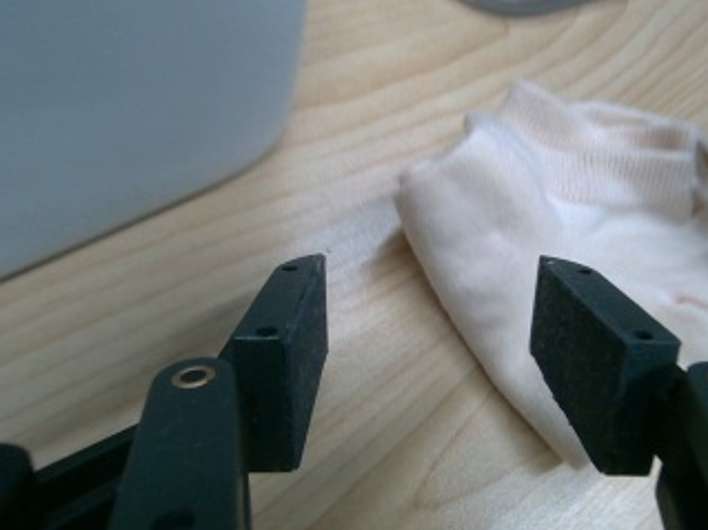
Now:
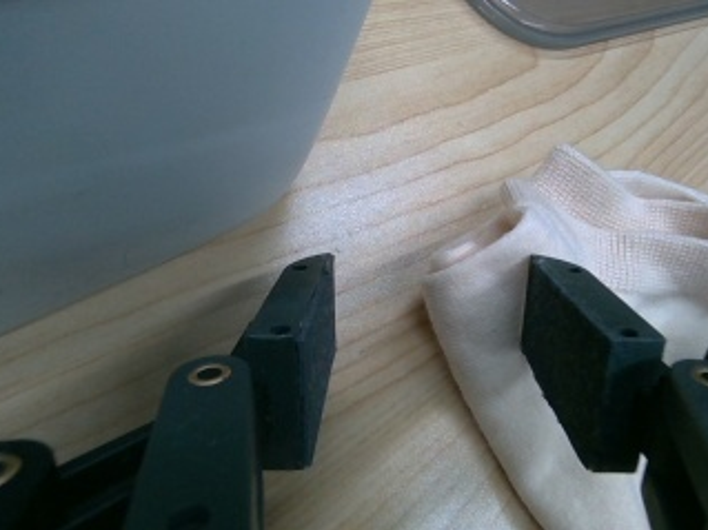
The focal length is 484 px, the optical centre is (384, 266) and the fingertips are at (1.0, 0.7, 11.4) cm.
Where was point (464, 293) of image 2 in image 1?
[433, 201]
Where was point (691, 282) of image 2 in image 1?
[654, 194]
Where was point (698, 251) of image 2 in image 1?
[655, 163]
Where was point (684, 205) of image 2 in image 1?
[642, 126]
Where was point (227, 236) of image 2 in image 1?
[226, 186]
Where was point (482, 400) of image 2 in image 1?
[470, 323]
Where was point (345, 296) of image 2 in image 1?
[331, 231]
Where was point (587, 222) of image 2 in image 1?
[549, 147]
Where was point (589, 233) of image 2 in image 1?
[551, 156]
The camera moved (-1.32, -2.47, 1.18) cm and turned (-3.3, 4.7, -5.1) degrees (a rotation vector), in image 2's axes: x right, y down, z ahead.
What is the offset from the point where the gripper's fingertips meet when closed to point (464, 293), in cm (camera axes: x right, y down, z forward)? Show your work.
Match in image 1: (433, 201)
Lens distortion: small
With the camera's turn undone = (433, 201) rotated by (3.3, -4.7, 5.1) degrees = (400, 176)
Disparity in y = 176 - 293 = -117 px
Pixels from centre = 176 - 266 = -90 px
Depth = (focal length * move down - pixels from centre * move ahead) / disparity = (484 * (-2.47) - (-90) * 1.18) / (-117) = (-1195.48 - (-106.2)) / (-117) = -1089.28 / (-117) = 9.3 cm
Right of the camera = (x - centre x) * depth / focal length = (464 - 384) * 9.3 / 484 = 1.5 cm
Down from the camera = (y - centre y) * depth / focal length = (293 - 266) * 9.3 / 484 = 0.5 cm
From the fingertips = (right, down, depth) - fingertips = (1.5, 0.5, 9.3) - (1.0, 0.7, 11.4) = (0.5, -0.2, -2.1) cm
Between the fingers? yes
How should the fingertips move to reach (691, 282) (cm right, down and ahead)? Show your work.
Match in image 1: (654, 194)
Lens distortion: small
With the camera's turn undone = (654, 194) rotated by (3.3, -4.7, 5.1) degrees = (612, 191)
Disparity in y = 191 - 282 = -91 px
Pixels from centre = 191 - 266 = -75 px
Depth = (focal length * move down - pixels from centre * move ahead) / disparity = (484 * (-2.47) - (-75) * 1.18) / (-91) = (-1195.48 - (-88.5)) / (-91) = -1106.98 / (-91) = 12.2 cm
Right of the camera = (x - centre x) * depth / focal length = (691 - 384) * 12.2 / 484 = 7.7 cm
Down from the camera = (y - centre y) * depth / focal length = (282 - 266) * 12.2 / 484 = 0.4 cm
From the fingertips = (right, down, depth) - fingertips = (7.7, 0.4, 12.2) - (1.0, 0.7, 11.4) = (6.7, -0.3, 0.8) cm
Between the fingers? no
